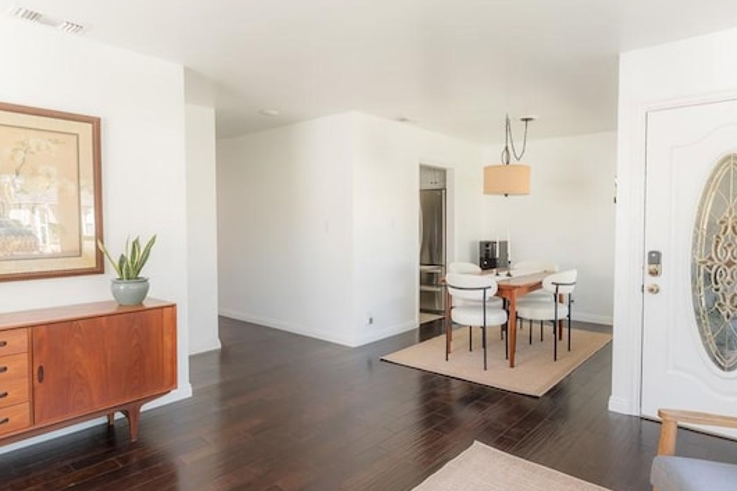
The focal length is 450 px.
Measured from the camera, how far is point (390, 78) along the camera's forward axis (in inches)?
142

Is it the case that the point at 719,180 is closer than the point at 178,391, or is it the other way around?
the point at 719,180

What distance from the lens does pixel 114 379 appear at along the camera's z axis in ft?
8.78

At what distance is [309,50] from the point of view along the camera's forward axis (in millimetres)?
3058

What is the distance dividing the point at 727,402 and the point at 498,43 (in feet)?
8.80

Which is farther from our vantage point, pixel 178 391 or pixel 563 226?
pixel 563 226

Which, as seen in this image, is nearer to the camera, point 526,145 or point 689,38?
point 689,38

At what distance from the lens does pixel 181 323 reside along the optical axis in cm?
353

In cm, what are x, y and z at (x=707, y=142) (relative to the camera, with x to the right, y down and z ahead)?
(215, -65, 268)

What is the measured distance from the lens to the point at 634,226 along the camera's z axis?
9.73 ft

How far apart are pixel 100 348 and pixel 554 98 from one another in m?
4.06

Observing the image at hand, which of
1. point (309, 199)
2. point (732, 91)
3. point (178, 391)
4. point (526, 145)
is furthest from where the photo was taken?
point (526, 145)

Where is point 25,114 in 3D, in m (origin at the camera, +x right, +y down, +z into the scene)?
(-1.99, -0.76, 2.73)

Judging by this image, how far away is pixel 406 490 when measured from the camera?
2.23m

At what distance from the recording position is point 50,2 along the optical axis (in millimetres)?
2461

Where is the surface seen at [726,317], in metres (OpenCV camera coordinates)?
(2.24, 0.45, 2.66)

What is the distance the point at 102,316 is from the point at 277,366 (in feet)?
6.01

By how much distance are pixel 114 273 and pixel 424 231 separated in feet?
13.8

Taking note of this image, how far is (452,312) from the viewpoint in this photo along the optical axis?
4.29 meters

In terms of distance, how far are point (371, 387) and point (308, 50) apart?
2.58 m

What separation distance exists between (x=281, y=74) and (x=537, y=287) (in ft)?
9.89

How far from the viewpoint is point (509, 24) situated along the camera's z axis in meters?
2.57

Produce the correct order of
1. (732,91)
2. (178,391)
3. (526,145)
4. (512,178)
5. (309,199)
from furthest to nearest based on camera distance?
(526,145) → (309,199) → (512,178) → (178,391) → (732,91)
